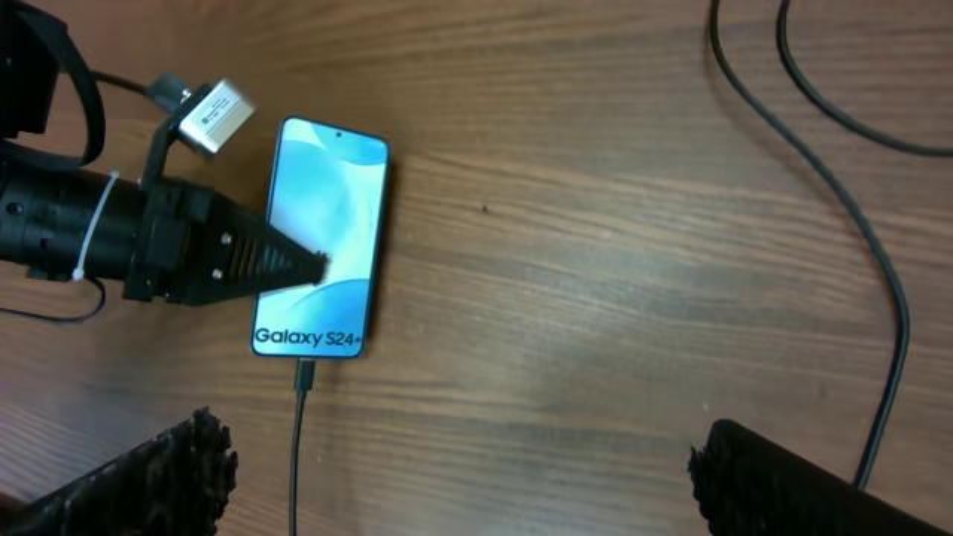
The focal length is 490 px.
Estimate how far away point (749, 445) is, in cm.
8.1
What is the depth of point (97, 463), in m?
0.411
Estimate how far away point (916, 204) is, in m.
0.288
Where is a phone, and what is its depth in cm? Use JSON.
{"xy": [329, 173], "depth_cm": 33.6}
